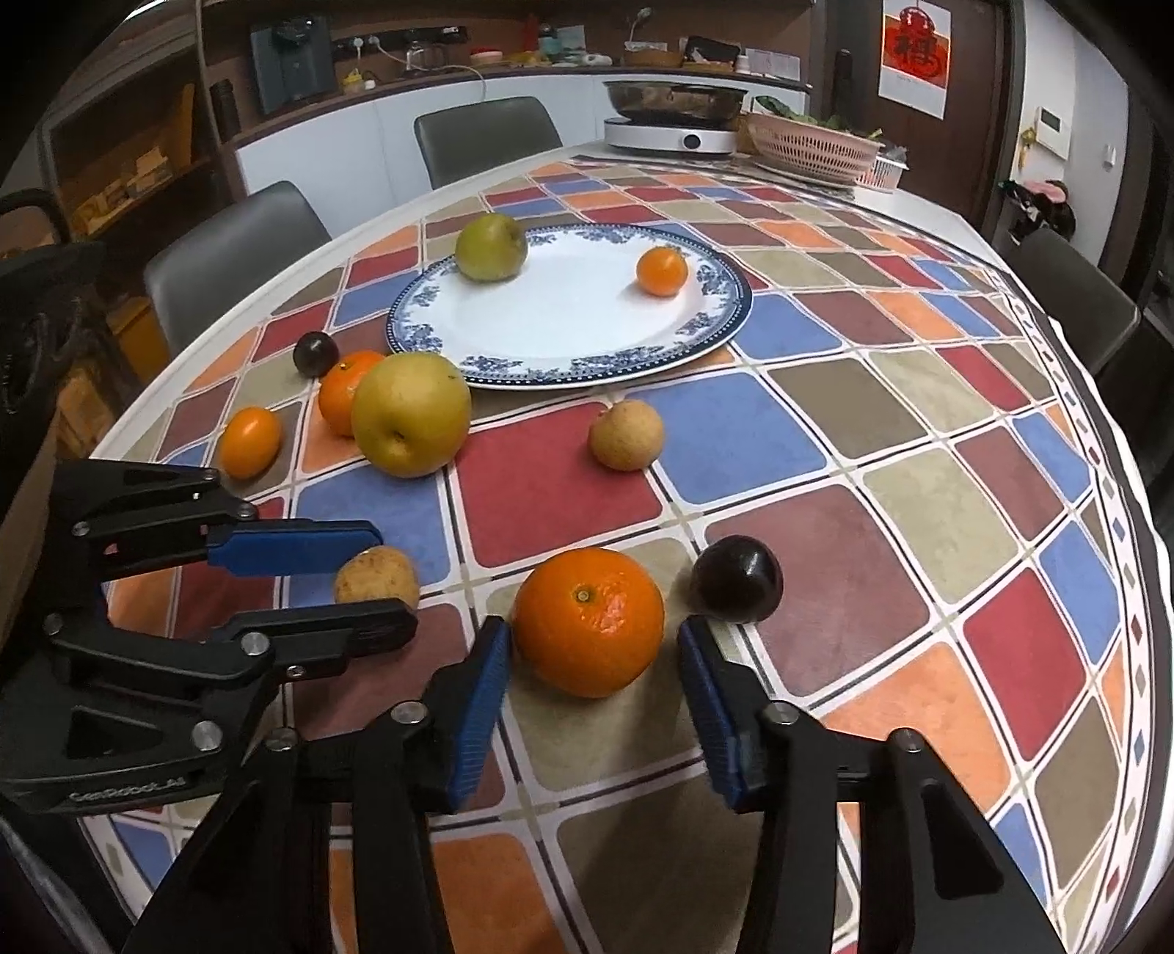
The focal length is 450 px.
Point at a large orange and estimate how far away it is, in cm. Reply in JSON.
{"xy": [588, 614], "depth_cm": 10.2}
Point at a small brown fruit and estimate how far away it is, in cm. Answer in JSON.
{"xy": [625, 439], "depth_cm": 15.4}
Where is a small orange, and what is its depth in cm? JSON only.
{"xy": [336, 395], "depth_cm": 17.0}
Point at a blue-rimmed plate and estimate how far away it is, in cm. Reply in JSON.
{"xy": [572, 323], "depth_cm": 23.2}
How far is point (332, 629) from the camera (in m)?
0.099
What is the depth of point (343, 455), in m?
0.184
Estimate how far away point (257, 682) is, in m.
0.074
